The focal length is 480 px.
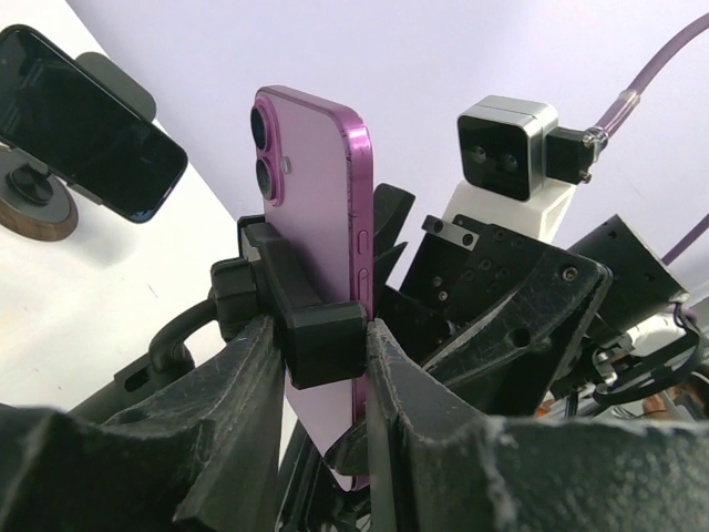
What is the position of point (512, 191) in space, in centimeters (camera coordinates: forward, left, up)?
(23.7, -7.7, 3.6)

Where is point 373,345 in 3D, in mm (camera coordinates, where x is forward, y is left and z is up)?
(116, -5, -19)

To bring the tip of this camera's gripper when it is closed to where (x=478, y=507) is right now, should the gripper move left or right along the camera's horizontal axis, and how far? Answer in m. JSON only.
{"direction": "right", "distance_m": 0.018}

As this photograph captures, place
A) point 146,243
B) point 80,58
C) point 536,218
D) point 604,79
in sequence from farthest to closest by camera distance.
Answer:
point 604,79, point 146,243, point 80,58, point 536,218

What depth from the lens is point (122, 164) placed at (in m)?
0.368

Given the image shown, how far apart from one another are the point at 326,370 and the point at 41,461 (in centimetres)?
10.2

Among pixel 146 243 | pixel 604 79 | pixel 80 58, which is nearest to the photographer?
pixel 80 58

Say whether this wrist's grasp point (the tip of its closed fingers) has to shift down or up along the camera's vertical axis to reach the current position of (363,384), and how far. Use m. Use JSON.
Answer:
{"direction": "down", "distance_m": 0.020}

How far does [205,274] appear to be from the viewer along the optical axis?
1.863 feet

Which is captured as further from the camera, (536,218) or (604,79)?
(604,79)

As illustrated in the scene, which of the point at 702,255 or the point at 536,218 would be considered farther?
the point at 702,255

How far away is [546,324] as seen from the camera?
18.2cm

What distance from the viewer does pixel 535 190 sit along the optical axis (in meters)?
0.231

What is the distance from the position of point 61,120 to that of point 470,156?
11.22 inches

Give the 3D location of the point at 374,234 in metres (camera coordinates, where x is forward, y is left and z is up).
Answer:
(0.250, -0.010, 0.016)

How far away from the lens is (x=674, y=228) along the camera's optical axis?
0.800 meters

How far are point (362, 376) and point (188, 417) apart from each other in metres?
0.087

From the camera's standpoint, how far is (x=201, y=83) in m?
0.742

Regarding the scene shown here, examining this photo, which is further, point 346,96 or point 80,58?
point 346,96

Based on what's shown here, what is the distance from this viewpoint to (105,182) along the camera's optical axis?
0.363 meters

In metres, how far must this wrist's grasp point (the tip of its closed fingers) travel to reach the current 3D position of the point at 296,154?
0.054

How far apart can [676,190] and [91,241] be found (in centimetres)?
84.2

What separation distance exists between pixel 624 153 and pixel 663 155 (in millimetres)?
61

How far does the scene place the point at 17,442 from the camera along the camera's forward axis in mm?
32

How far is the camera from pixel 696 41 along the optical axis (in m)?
0.704

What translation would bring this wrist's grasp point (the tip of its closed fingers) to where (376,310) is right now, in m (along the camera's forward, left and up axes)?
(0.111, -0.021, -0.006)

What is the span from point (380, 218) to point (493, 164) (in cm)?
6.2
